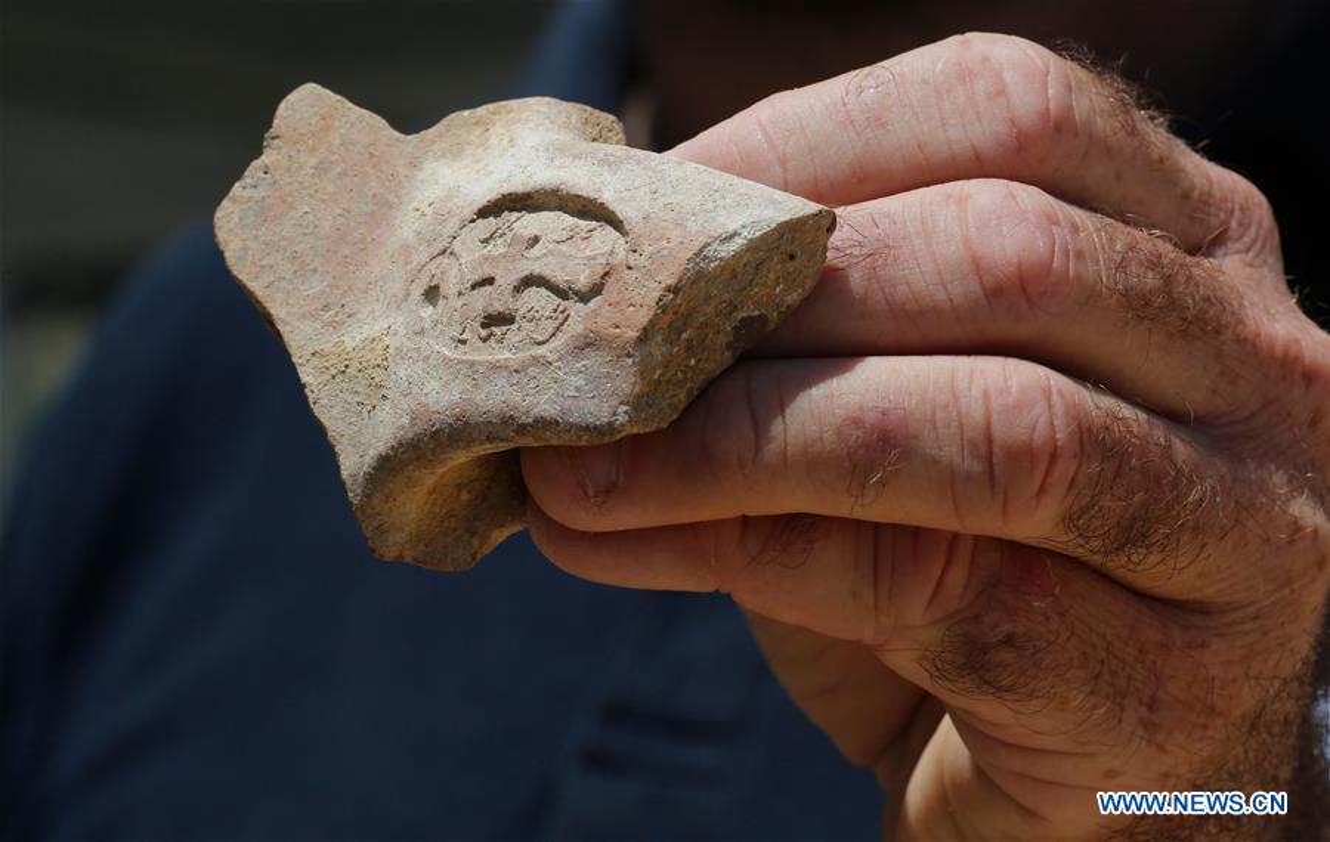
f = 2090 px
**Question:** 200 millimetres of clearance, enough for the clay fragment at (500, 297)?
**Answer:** yes

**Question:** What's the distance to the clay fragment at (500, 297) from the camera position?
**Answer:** about 270 millimetres

